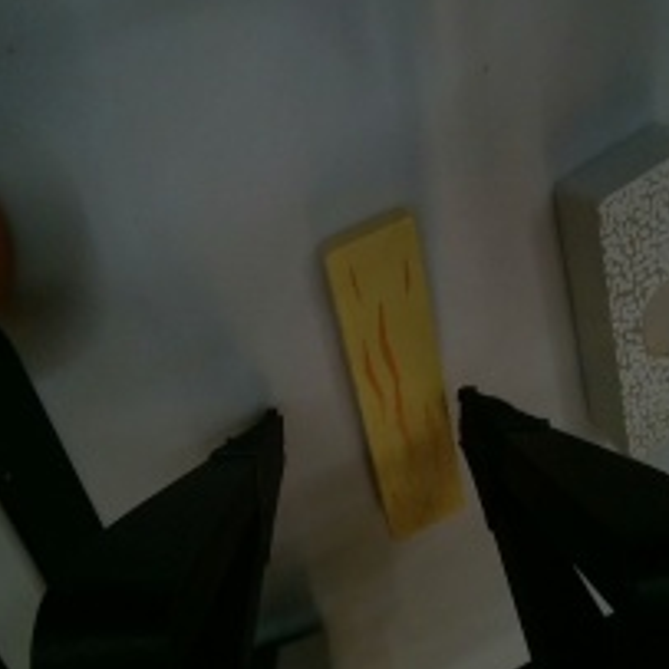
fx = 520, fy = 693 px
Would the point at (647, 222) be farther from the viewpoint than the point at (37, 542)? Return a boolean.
false
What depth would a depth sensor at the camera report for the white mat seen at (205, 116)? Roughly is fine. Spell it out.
thirteen centimetres
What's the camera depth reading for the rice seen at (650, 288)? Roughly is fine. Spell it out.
fourteen centimetres
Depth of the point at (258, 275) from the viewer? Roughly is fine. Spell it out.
fourteen centimetres
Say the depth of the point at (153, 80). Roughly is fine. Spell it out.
twelve centimetres
